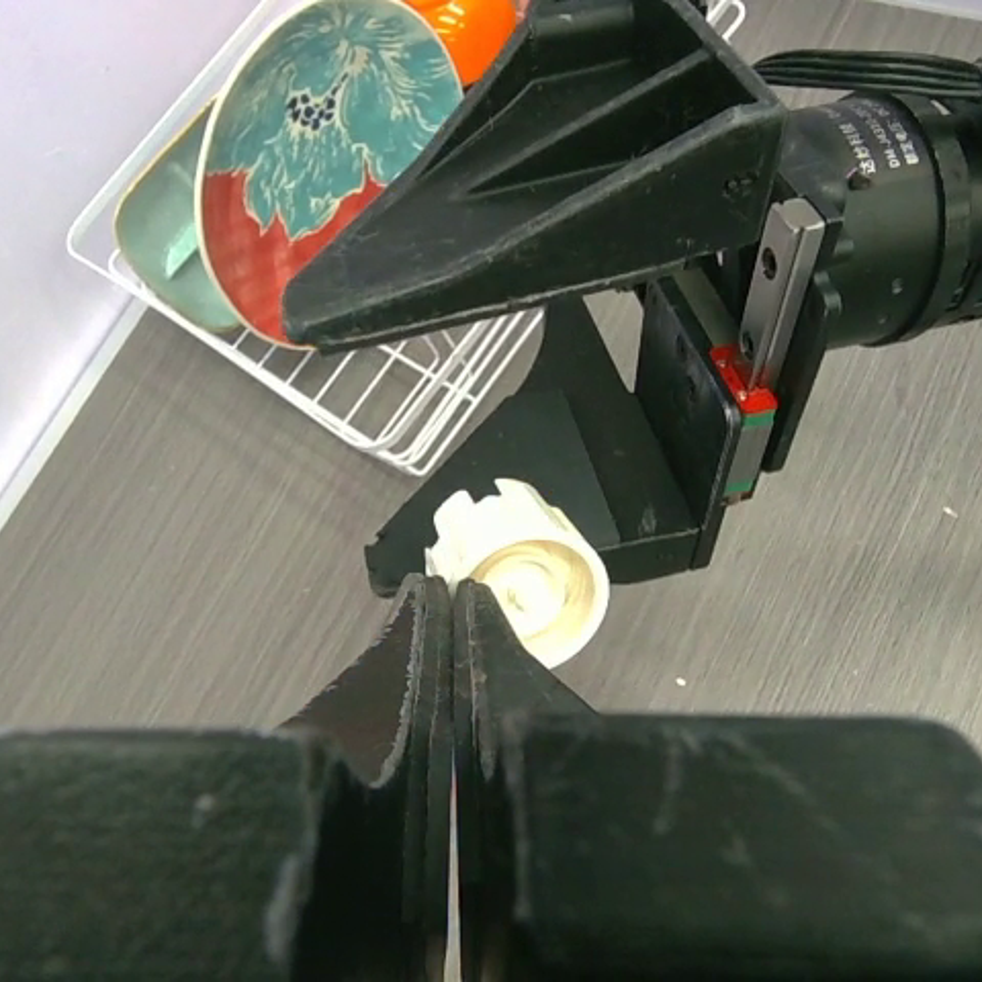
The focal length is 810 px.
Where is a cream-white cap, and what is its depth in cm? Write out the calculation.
Position in the image: (514, 543)
Opposite edges: (444, 502), (598, 623)
Apparent span = √((598 − 444)² + (623 − 502)²) = 196 px
Real span ≈ 3.9 cm
Distance = focal length × real span / apparent span = 810 × 3.9 / 196 = 16.1 cm
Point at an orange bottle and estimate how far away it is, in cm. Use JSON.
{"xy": [473, 29], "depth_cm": 61.0}
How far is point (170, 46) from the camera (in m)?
0.63
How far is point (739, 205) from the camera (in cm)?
12.3
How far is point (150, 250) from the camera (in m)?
0.53
